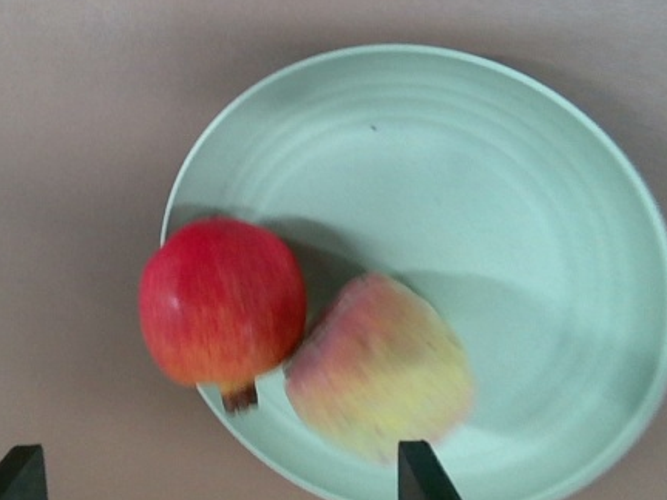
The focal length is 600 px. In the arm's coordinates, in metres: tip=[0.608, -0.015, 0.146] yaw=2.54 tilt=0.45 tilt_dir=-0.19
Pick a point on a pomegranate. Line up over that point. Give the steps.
Pomegranate: pixel (223, 303)
Where the gripper would land: (309, 338)
Error right in the image ≈ -0.037 m
Error up in the image ≈ 0.010 m
Image right, in the arm's axes = (cos(yaw), sin(yaw)) = (cos(2.54), sin(2.54)) = (-0.824, 0.566)
Image up, in the arm's axes = (-sin(yaw), cos(yaw)) = (-0.566, -0.824)
Move = error right × image right + error up × image up = -0.037 × (-0.824, 0.566) + 0.010 × (-0.566, -0.824) = (0.025, -0.029) m
Target = tip + move = (0.608, -0.015) + (0.025, -0.029) = (0.633, -0.044) m
Length of the move = √(0.025² + (-0.029)²) = 0.038 m
Lined up to begin with (within 0.02 m)? 0.038 ≥ 0.02, so no
